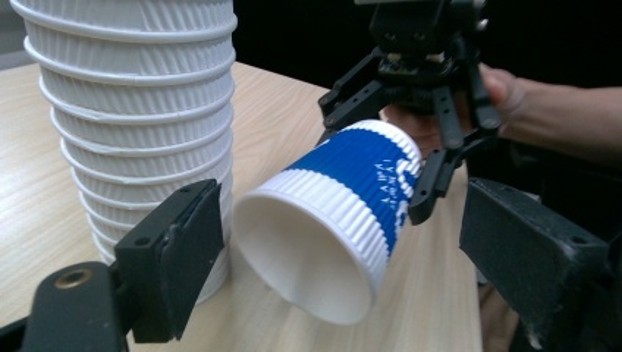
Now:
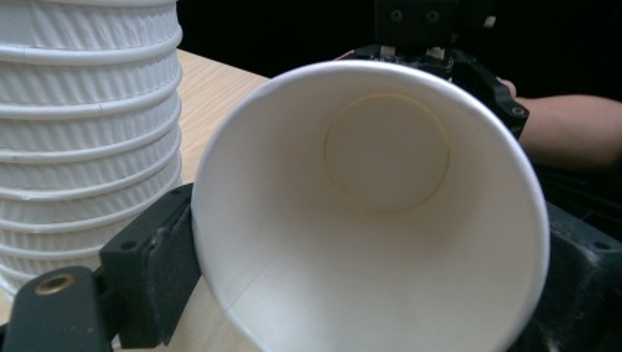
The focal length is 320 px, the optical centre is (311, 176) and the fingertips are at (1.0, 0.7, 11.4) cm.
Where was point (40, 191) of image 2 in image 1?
[134, 177]
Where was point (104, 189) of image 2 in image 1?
[177, 177]
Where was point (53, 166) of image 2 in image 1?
[144, 159]
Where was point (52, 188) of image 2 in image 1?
[142, 175]
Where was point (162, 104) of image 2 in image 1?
[219, 111]
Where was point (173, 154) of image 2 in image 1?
[227, 152]
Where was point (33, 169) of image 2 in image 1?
[131, 161]
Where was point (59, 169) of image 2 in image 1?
[148, 161]
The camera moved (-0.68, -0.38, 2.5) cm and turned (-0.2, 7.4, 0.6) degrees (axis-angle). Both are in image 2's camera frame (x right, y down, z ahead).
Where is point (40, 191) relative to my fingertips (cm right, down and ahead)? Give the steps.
Match in image 1: (134, 177)
Lens distortion: small
With the camera's turn undone = (134, 177) rotated by (0.2, -7.4, -0.6) degrees = (76, 178)
Disparity in x = 76 - 40 = 36 px
Pixels from centre = 76 - 311 = -235 px
Depth = (focal length * move right - pixels from centre * move ahead) / disparity = (320 * (-0.68) - (-235) * 2.5) / 36 = (-217.6 - (-587.5)) / 36 = 369.9 / 36 = 10.3 cm
Right of the camera = (x - centre x) * depth / focal length = (40 - 311) * 10.3 / 320 = -8.7 cm
Down from the camera = (y - centre y) * depth / focal length = (191 - 176) * 10.3 / 320 = 0.5 cm
From the fingertips = (right, down, depth) - fingertips = (-8.7, 0.5, 10.3) - (1.0, 0.7, 11.4) = (-9.7, -0.2, -1.1) cm
Would the fingertips close on that exact spot? no
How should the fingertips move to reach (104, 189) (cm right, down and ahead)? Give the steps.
Match in image 1: (177, 177)
Lens distortion: small, but there's too little parallax to triangulate reliably
Depth by eye: about 10.9 cm
Right of the camera = (x - centre x) * depth / focal length = (104 - 311) * 10.9 / 320 = -7.1 cm
Down from the camera = (y - centre y) * depth / focal length = (189 - 176) * 10.9 / 320 = 0.4 cm
From the fingertips = (right, down, depth) - fingertips = (-7.1, 0.4, 10.9) - (1.0, 0.7, 11.4) = (-8.1, -0.3, -0.5) cm
Would the fingertips close on that exact spot? no
